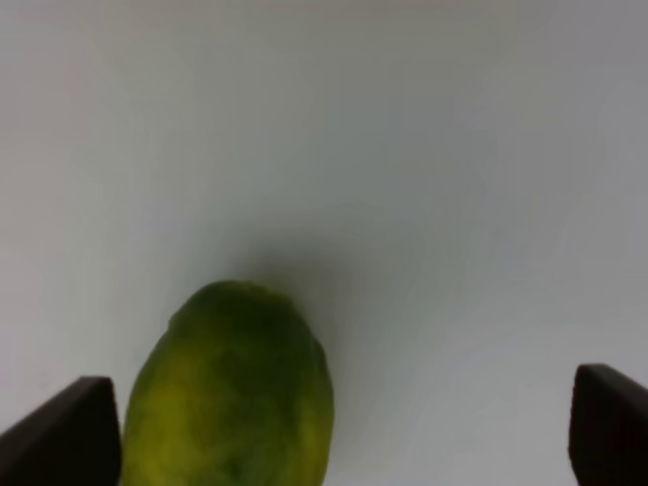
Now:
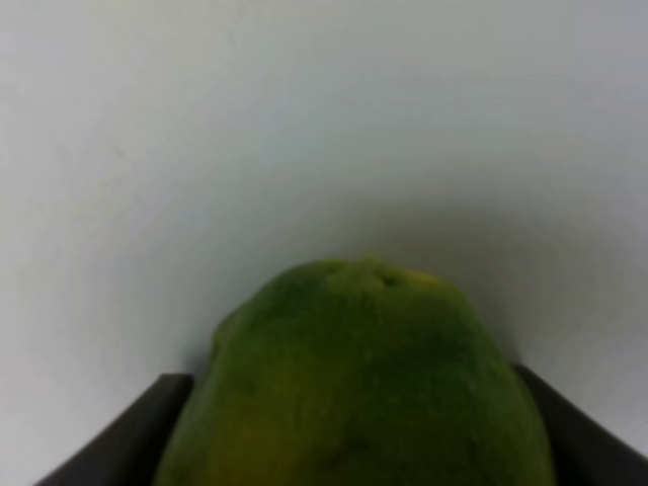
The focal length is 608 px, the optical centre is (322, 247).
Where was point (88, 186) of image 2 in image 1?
[83, 255]
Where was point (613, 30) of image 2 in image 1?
[352, 179]
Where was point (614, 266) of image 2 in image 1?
[367, 299]
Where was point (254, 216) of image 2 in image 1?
[173, 271]
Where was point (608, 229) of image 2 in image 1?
[362, 279]
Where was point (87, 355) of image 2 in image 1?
[74, 353]
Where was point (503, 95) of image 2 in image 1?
[302, 210]
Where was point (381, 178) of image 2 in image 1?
[241, 251]
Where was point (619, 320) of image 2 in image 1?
[374, 330]
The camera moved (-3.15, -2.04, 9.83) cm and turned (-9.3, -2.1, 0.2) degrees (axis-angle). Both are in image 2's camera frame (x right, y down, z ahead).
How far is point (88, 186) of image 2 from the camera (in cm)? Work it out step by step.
In image 1: (83, 255)
Lens distortion: small
Corrected for the turn = (83, 255) rotated by (9.3, 2.1, -0.2) degrees = (106, 157)
Parallax in y = 157 - 186 = -29 px
Pixels from centre = 157 - 247 = -90 px
Depth = (focal length · move down - pixels from centre · move ahead) / parallax = (608 · (-2.04) - (-90) · 9.83) / (-29) = (-1240.32 - (-884.7)) / (-29) = -355.62 / (-29) = 12.3 cm
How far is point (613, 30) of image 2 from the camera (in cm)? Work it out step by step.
In image 1: (352, 179)
Lens distortion: small
Corrected for the turn = (352, 179) rotated by (9.3, 2.1, -0.2) degrees = (375, 76)
Parallax in x = 375 - 613 = -238 px
Pixels from centre = 375 - 322 = 53 px
Depth = (focal length · move right - pixels from centre · move ahead) / parallax = (608 · (-3.15) - 53 · 9.83) / (-238) = (-1915.2 - 520.99) / (-238) = -2436.19 / (-238) = 10.2 cm
